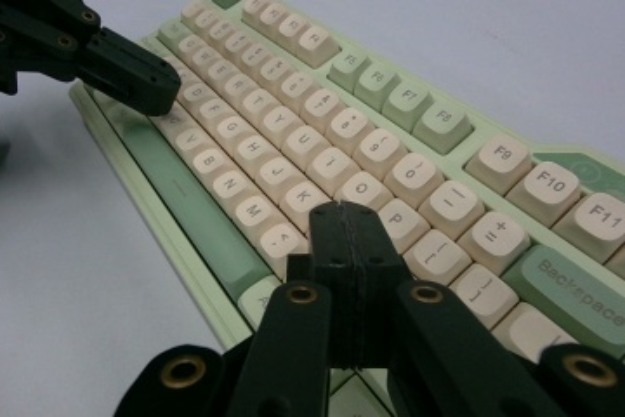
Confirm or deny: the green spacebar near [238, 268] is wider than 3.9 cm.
no

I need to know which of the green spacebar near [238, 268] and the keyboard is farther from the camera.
keyboard

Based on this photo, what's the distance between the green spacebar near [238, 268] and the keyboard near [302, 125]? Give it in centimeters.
7.4

